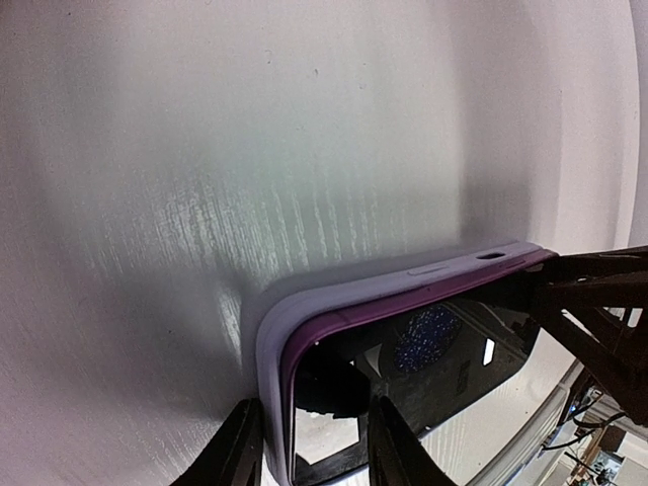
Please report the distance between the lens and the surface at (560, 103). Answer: Looks like 153 millimetres.
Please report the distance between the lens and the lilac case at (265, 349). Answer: Looks like 85 millimetres.
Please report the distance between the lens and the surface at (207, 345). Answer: Looks like 82 millimetres.
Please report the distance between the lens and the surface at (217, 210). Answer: Looks like 76 millimetres.
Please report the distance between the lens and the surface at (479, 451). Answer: Looks like 218 millimetres.
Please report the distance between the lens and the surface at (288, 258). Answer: Looks like 88 millimetres.
